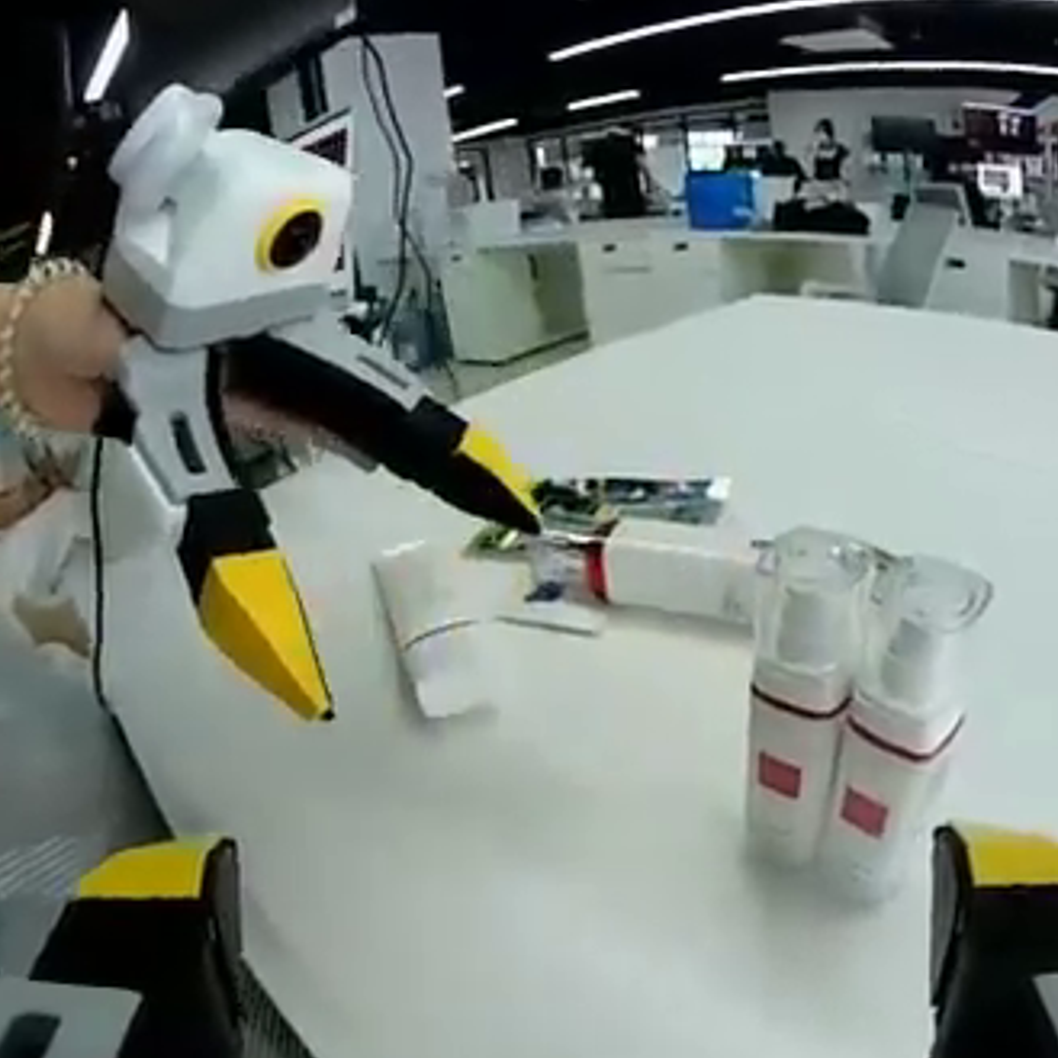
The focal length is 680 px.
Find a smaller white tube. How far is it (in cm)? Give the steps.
Location: (442, 638)
Edge pixels: (398, 641), (480, 614)
Size in pixels = sqrt((480 - 398)^2 + (641 - 614)^2) = 86 px
Physical size ≈ 4.4 cm
Depth = focal length * physical size / size in pixels = 680 * 4.4 / 86 = 34.8 cm
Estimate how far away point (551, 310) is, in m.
3.925
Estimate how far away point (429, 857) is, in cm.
24.2
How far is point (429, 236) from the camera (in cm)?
374.9
